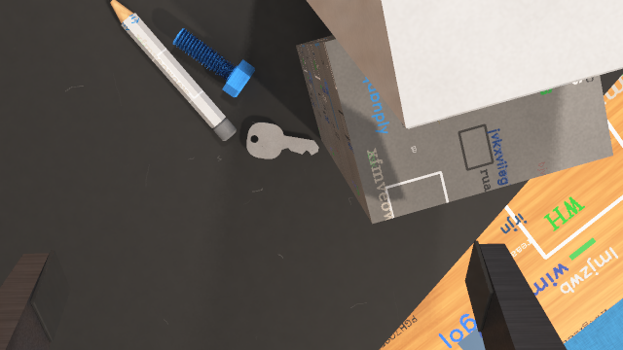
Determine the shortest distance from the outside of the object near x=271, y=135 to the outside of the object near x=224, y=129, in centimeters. approx. 0.6 centimeters
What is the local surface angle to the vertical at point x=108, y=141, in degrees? approx. 90 degrees
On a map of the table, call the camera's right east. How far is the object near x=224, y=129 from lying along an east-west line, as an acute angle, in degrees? approx. 50 degrees
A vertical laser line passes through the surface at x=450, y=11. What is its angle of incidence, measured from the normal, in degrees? approx. 13 degrees
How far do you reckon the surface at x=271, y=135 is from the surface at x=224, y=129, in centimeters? approx. 2.4 centimeters
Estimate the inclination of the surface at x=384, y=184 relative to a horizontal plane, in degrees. approx. 0 degrees
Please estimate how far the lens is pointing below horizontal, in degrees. approx. 78 degrees
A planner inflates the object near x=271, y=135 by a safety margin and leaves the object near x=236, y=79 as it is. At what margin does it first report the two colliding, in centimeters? approx. 1.7 centimeters
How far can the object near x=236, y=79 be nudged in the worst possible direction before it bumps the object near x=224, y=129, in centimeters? approx. 0.5 centimeters
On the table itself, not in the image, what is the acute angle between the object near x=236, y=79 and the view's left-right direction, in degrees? approx. 36 degrees
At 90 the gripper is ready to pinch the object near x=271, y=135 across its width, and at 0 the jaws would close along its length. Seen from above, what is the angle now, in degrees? approx. 11 degrees
